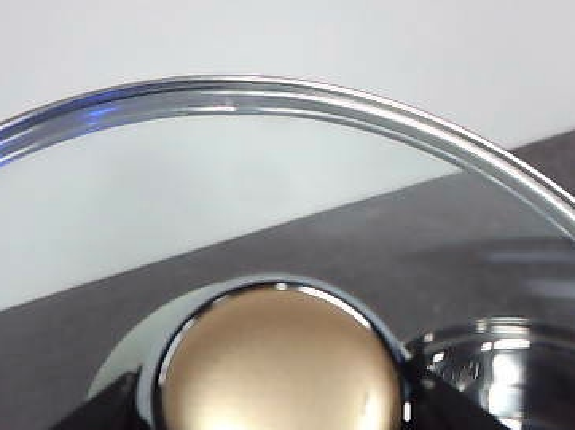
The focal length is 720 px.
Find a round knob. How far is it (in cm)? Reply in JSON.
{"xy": [281, 394], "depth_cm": 10.9}
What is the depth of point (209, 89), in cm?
21.0
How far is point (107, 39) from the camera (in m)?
0.682
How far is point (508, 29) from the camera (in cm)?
81.3
